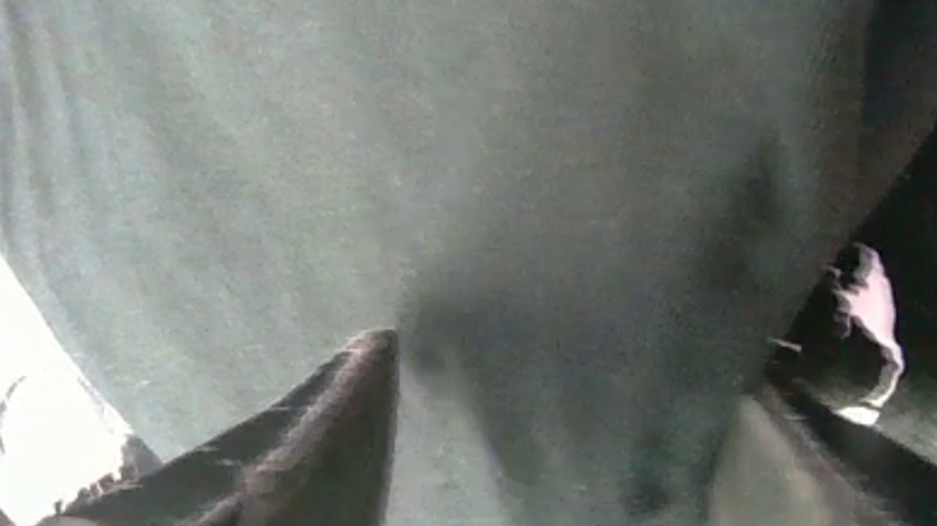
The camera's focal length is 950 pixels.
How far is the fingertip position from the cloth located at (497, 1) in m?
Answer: Something like 0.057 m.
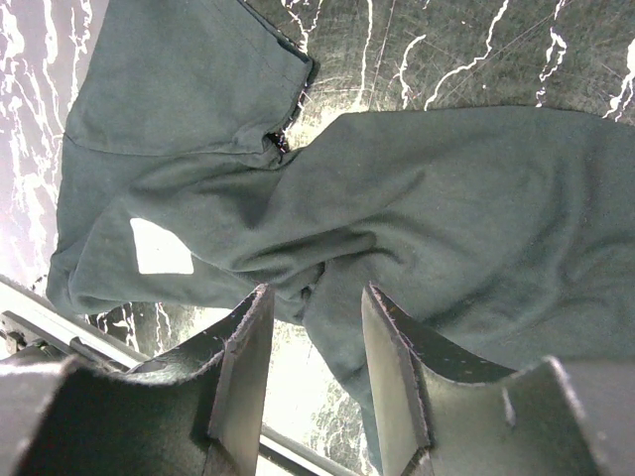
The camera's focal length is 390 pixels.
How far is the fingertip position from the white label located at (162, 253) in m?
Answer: Something like 0.220 m.
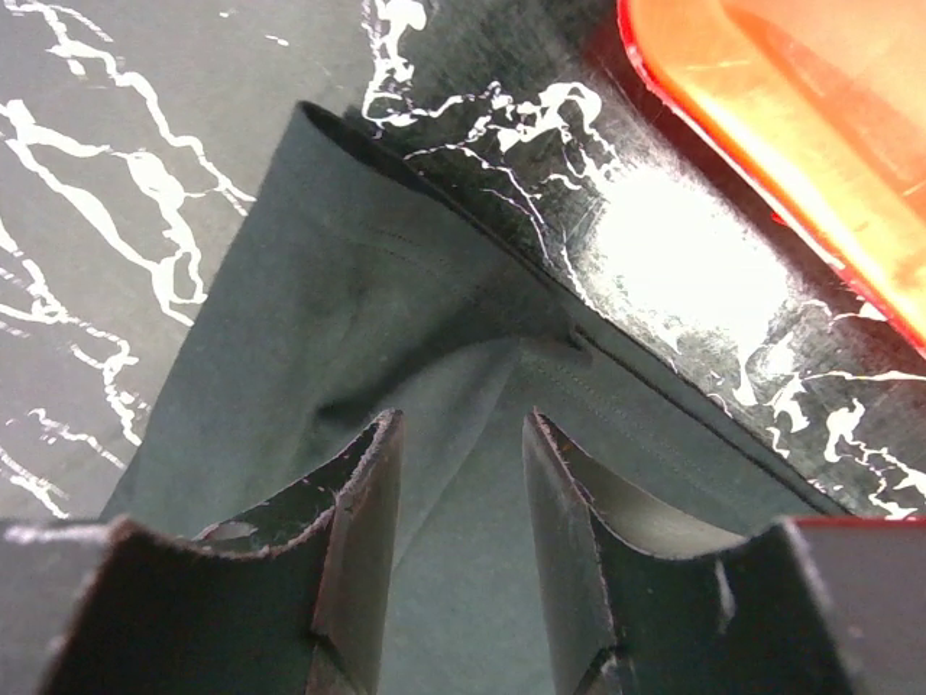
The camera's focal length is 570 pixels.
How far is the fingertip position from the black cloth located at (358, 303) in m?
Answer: Something like 0.067 m.
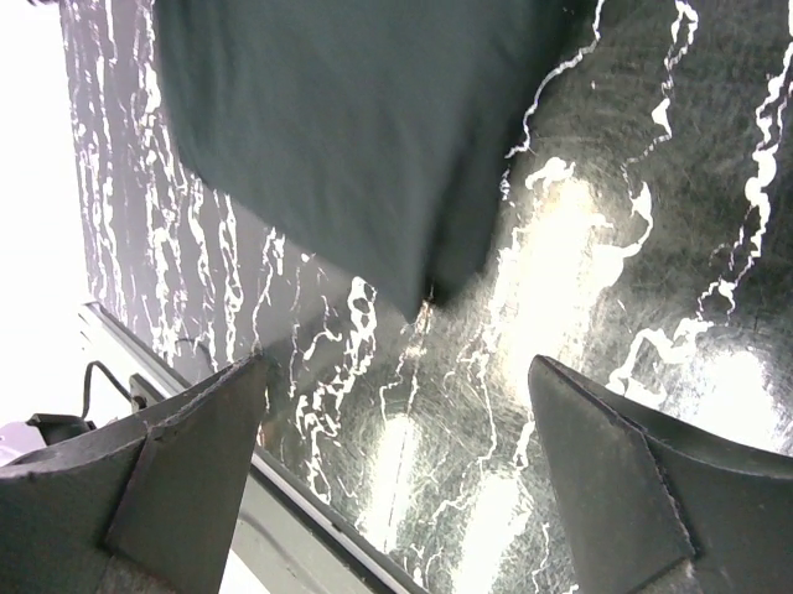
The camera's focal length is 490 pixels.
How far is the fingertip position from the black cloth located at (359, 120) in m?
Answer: Something like 0.190 m.
